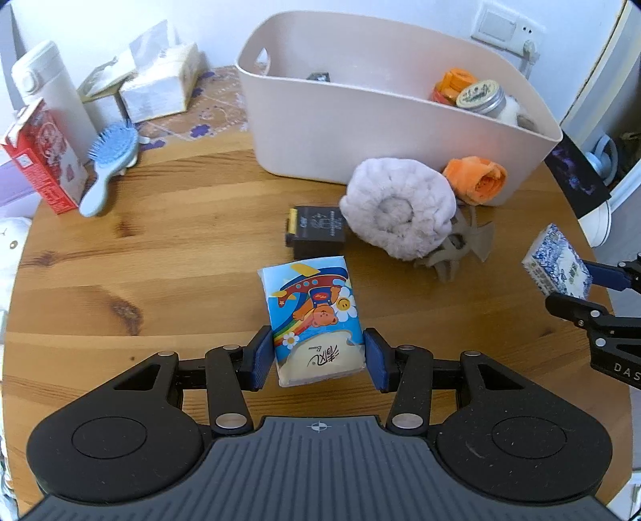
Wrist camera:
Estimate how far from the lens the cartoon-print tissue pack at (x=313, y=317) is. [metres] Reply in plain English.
Looking through the camera, the cartoon-print tissue pack at (x=313, y=317) is about 0.137 m away.
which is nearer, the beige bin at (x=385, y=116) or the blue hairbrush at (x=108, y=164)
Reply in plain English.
Weighing the beige bin at (x=385, y=116) against the blue hairbrush at (x=108, y=164) for camera distance, the nearer is the beige bin.
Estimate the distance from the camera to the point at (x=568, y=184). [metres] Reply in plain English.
From the lens, the point at (x=568, y=184) is about 0.454 m away.
